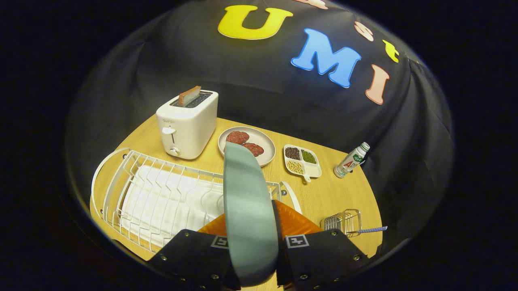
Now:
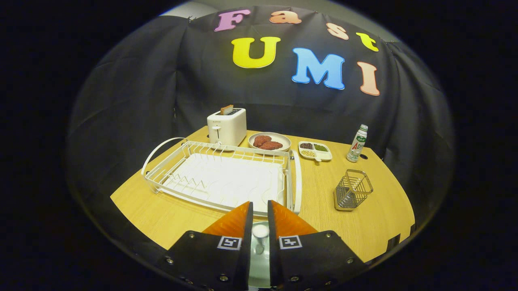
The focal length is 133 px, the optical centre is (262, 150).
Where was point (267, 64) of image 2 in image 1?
[263, 38]
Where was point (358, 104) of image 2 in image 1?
[357, 107]
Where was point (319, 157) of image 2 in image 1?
[308, 174]
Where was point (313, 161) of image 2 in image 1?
[301, 178]
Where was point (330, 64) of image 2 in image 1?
[343, 57]
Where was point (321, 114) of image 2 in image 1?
[312, 110]
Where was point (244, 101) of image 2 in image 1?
[219, 79]
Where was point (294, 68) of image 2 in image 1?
[299, 50]
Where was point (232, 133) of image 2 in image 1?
[194, 137]
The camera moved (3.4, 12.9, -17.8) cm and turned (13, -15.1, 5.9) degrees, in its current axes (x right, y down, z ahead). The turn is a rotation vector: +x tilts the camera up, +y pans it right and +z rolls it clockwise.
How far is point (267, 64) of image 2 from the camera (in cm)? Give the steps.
In image 1: (263, 38)
Lens distortion: too large to triangulate
Depth by eye: about 64.6 cm
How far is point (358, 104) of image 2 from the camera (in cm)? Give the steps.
In image 1: (357, 107)
Lens distortion: too large to triangulate
Depth by eye: about 66.2 cm
